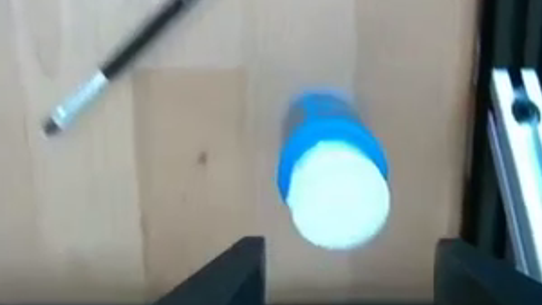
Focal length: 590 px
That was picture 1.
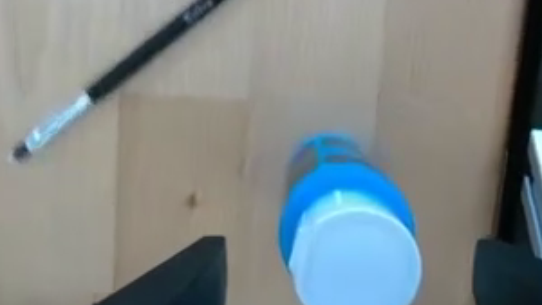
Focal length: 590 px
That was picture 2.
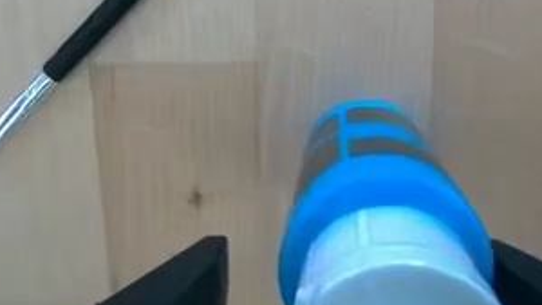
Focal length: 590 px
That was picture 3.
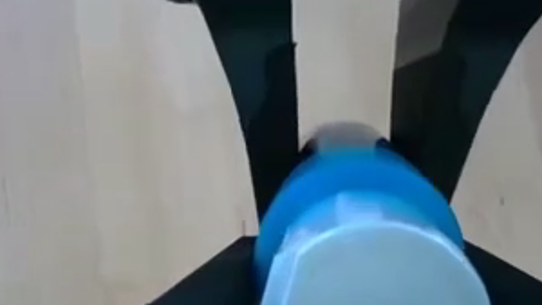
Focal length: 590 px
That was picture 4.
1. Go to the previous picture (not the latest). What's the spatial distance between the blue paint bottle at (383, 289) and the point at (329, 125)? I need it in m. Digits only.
0.079
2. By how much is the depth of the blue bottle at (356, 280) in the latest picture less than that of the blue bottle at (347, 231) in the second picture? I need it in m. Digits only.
0.053
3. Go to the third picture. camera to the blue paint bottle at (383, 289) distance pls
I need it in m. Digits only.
0.065
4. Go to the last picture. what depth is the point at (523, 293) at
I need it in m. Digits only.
0.078
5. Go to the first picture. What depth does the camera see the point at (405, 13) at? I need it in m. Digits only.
0.240
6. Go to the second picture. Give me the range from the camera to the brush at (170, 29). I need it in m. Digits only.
0.207
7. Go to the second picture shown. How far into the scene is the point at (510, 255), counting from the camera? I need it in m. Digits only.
0.093
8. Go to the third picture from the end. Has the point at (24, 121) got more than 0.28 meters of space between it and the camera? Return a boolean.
false
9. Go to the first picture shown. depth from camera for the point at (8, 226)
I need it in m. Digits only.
0.261
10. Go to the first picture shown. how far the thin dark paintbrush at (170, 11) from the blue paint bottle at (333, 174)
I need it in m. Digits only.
0.118
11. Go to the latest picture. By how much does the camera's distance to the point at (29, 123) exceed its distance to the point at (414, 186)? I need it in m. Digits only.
0.324
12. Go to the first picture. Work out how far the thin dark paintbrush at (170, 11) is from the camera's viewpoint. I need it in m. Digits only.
0.236
